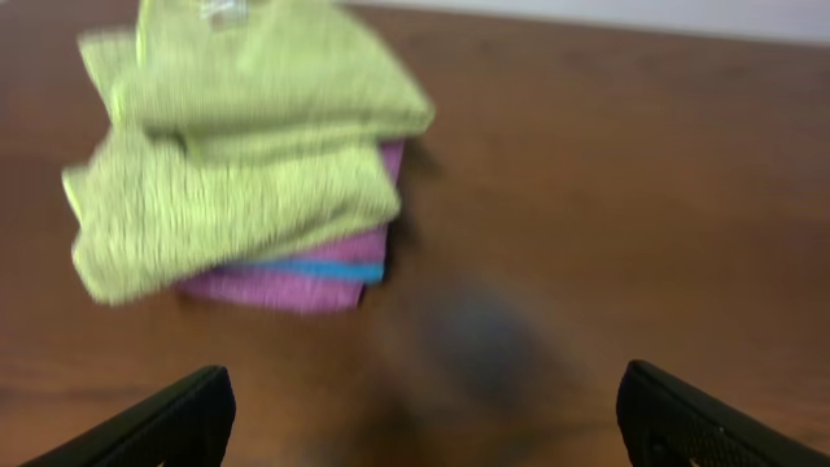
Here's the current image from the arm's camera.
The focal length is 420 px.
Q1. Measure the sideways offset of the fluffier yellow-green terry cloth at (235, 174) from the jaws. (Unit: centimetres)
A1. left 9.6

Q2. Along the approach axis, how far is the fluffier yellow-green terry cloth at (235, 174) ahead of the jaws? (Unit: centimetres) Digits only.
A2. 14.2

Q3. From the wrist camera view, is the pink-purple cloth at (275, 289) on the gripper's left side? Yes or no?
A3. Yes

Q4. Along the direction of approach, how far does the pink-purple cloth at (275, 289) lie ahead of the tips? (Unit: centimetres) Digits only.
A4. 16.2

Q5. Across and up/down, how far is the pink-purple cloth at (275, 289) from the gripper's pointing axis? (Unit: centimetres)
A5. left 9.4, down 8.3

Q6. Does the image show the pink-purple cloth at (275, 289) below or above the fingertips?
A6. Above

